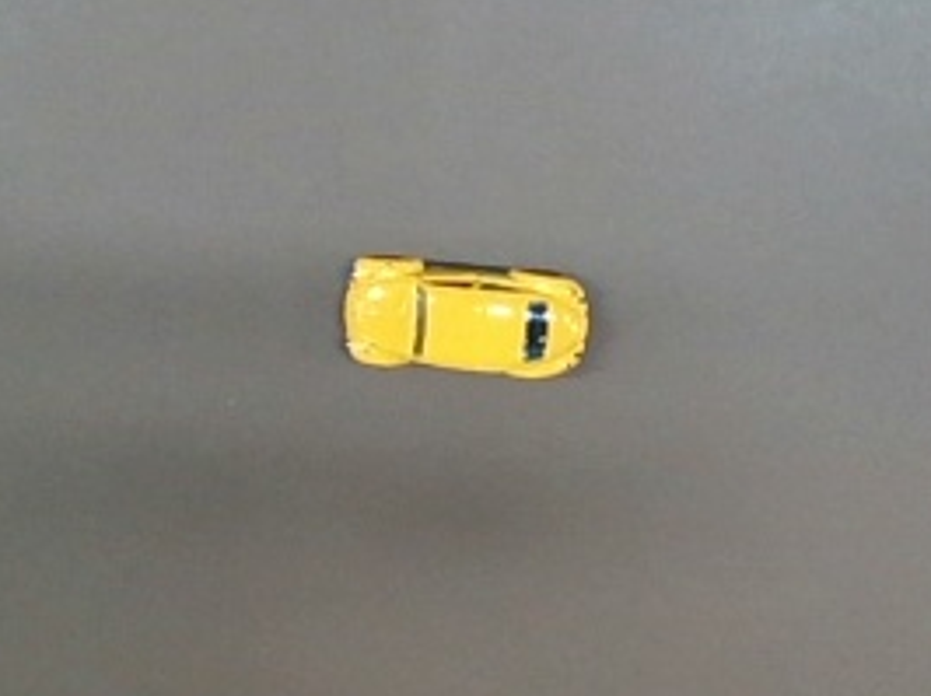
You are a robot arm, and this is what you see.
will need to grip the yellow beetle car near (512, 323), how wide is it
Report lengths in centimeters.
Close to 4 centimeters.
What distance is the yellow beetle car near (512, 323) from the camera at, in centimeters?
Roughly 57 centimeters.
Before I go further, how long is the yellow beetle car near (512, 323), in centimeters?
About 10 centimeters, I think.
